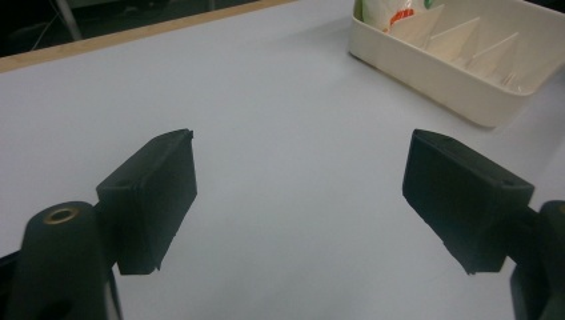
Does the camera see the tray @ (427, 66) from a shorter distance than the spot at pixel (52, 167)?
no
